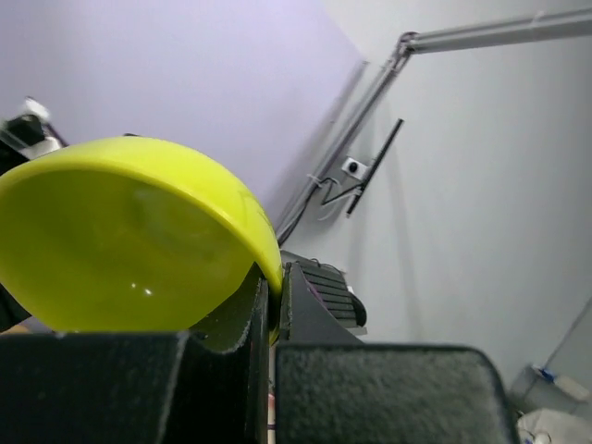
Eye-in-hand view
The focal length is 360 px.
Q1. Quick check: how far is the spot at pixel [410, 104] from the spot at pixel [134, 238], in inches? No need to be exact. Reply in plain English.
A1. In the real scene, the spot at pixel [410, 104] and the spot at pixel [134, 238] are separated by 41 in, point to point.

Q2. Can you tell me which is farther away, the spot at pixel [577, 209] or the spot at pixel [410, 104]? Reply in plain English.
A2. Between the spot at pixel [410, 104] and the spot at pixel [577, 209], the one that lies farther from the camera is the spot at pixel [577, 209].

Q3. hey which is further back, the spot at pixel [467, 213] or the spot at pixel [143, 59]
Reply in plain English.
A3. Of the spot at pixel [467, 213] and the spot at pixel [143, 59], the more distant from the viewpoint is the spot at pixel [467, 213].

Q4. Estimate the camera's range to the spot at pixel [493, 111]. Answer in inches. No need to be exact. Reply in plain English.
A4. The z-distance from the camera to the spot at pixel [493, 111] is 49 in.

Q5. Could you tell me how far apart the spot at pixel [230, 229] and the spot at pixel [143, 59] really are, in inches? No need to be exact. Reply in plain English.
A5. Measured point to point, the spot at pixel [230, 229] and the spot at pixel [143, 59] are 26 in apart.

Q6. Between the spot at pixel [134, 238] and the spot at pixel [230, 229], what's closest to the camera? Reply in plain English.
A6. Looking at the spot at pixel [134, 238] and the spot at pixel [230, 229], what sits nearer the lens is the spot at pixel [230, 229].

